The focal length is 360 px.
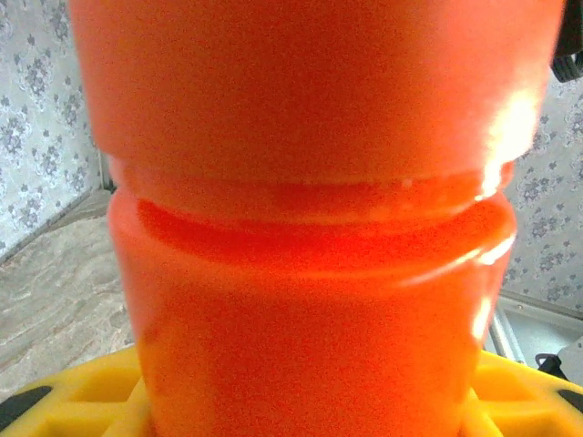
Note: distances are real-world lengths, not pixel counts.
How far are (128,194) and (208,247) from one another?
1.8 cm

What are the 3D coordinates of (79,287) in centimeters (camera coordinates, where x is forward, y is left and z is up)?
(50.1, 30.6, -9.6)

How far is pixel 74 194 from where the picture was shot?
637mm

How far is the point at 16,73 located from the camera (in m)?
0.450

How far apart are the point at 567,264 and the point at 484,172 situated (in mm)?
821

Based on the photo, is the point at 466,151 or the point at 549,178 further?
the point at 549,178

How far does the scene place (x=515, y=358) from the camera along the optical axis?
1.972 feet

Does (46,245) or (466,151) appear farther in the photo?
(46,245)

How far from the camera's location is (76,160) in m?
0.616

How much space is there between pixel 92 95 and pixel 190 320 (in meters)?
0.034

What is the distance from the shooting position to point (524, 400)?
0.207 ft

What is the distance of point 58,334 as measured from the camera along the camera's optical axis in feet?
1.443

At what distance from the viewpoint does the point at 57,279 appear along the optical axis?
19.73 inches

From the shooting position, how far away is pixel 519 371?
6.8 cm

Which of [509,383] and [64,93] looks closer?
[509,383]

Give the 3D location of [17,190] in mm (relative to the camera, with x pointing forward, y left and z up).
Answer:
(507, 399, 41)

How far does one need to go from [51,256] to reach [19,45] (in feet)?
0.945

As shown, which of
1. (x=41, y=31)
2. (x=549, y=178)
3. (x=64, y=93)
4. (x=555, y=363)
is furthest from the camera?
(x=549, y=178)

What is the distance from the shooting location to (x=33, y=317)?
449 mm

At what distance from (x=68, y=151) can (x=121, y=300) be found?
0.280 m

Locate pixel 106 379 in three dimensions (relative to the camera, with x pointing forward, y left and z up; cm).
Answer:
(6.8, 3.6, -3.1)

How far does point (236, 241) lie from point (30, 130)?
595 millimetres

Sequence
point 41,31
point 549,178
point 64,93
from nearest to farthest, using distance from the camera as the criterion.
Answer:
point 41,31, point 64,93, point 549,178
